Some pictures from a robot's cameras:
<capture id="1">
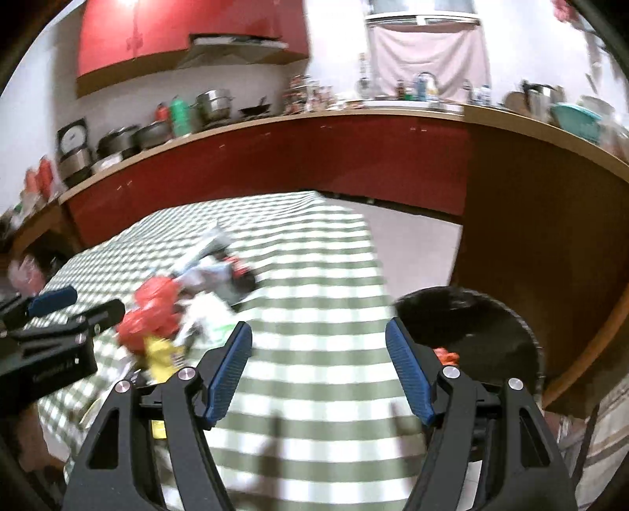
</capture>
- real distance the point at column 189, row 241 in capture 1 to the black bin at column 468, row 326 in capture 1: 0.463 m
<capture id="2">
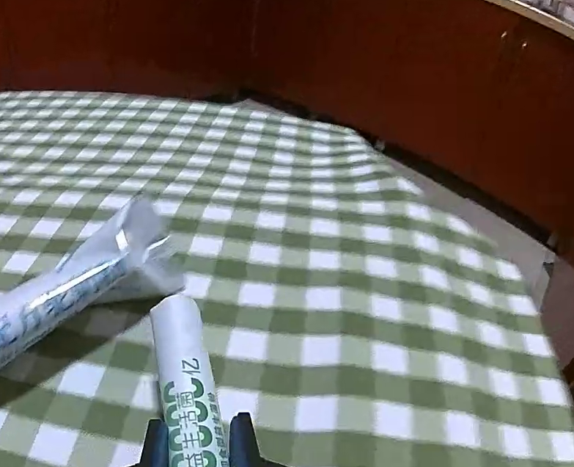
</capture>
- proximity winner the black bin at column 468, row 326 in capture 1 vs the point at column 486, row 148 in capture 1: the black bin at column 468, row 326 in capture 1
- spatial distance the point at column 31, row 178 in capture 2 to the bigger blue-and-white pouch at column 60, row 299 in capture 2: 0.163 m
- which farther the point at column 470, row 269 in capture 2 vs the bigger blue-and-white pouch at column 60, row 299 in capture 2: the point at column 470, row 269 in capture 2
